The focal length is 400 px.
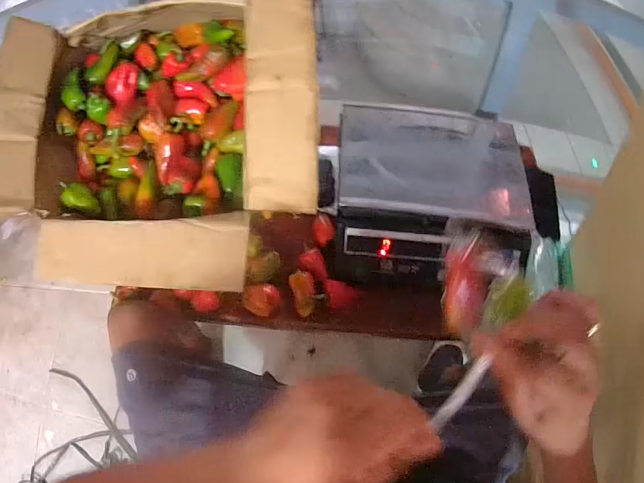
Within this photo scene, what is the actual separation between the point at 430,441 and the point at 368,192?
0.476 meters

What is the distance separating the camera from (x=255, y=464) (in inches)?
8.38

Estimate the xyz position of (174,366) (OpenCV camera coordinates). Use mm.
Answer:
(-209, 181, 529)

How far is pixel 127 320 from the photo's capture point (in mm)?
572

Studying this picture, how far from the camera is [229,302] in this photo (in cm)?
65.9

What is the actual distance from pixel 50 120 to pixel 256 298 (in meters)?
0.442

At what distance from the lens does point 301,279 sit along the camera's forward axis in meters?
0.649

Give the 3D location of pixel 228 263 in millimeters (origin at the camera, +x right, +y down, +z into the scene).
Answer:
(-104, 25, 437)

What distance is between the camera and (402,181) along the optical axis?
653mm

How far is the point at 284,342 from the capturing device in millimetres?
1086

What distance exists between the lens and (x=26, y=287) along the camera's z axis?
3.820ft

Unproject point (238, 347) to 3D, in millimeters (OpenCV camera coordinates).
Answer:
(-223, 289, 1052)

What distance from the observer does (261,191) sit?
1.460ft

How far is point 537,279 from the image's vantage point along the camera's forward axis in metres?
0.593
